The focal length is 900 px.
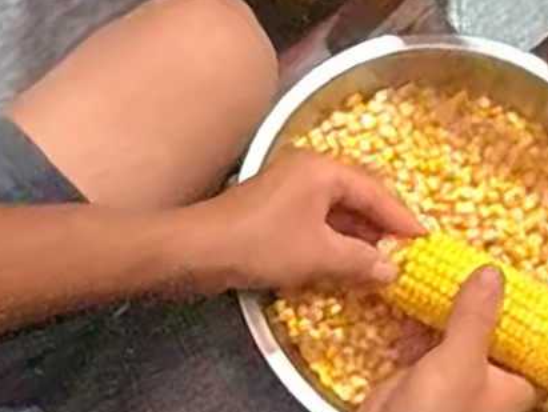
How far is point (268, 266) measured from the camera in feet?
1.591

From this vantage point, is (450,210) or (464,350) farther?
(450,210)

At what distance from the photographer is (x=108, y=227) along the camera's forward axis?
18.38 inches

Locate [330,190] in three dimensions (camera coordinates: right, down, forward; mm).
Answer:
(31, -9, 500)

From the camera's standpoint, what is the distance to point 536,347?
49.3cm

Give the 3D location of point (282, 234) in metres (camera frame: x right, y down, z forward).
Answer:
(0.004, 0.015, 0.483)

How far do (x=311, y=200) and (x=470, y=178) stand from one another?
15.6 centimetres

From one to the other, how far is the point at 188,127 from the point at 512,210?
0.227m

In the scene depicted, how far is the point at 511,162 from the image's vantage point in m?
0.611

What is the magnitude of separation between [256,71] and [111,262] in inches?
5.98

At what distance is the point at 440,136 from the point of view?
612 millimetres

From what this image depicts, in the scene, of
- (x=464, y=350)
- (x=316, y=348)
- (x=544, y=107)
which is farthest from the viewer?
(x=544, y=107)

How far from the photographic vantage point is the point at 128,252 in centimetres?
46.7

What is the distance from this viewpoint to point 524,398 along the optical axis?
502 mm

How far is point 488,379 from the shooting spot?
484 mm

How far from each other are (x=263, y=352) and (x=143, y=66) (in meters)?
0.183

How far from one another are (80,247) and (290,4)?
340 mm

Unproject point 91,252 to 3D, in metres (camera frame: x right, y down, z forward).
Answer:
(-0.094, 0.024, 0.461)

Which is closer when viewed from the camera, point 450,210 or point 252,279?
point 252,279

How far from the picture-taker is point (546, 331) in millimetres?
490

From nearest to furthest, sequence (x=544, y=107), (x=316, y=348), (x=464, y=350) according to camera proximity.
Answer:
(x=464, y=350) → (x=316, y=348) → (x=544, y=107)

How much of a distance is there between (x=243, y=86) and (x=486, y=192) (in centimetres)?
18.3

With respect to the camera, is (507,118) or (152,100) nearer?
(152,100)
